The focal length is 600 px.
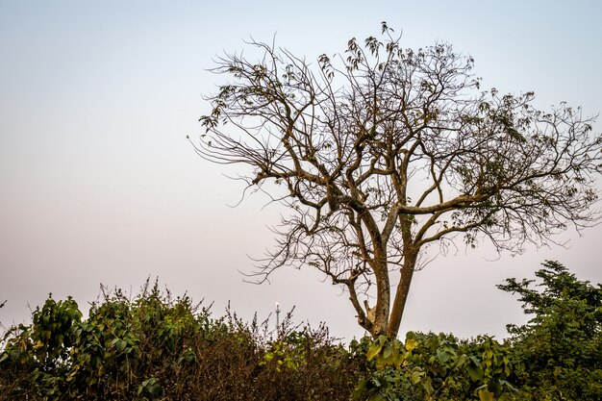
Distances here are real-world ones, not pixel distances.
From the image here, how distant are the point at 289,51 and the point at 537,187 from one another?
560cm

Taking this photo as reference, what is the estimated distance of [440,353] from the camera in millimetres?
3613

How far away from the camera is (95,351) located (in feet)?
16.6

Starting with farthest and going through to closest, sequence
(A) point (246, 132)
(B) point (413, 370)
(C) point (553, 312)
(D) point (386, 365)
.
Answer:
(A) point (246, 132)
(C) point (553, 312)
(D) point (386, 365)
(B) point (413, 370)

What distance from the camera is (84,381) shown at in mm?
5156

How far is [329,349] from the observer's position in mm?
6734

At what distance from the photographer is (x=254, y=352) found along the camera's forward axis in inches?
246

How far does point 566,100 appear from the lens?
12.1m

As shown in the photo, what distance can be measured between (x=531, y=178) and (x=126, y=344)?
897cm

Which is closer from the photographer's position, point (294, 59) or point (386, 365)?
point (386, 365)

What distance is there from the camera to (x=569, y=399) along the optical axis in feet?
22.6

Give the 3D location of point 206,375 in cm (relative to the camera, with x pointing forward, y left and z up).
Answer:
(523, 82, -152)

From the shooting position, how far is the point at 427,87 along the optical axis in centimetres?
1080

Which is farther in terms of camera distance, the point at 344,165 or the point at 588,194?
the point at 588,194

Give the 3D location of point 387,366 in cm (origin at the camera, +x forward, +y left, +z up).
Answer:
(471, -67, -130)

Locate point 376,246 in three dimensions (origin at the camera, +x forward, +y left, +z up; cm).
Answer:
(1037, -130, -80)

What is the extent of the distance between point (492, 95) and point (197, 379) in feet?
30.2

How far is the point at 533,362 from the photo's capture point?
728cm

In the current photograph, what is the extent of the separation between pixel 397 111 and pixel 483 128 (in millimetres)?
2256

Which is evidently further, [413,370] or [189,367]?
[189,367]

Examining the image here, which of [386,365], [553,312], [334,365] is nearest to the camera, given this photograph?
[386,365]

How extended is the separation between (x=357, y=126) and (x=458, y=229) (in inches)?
156

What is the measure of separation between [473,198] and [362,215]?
2324 millimetres
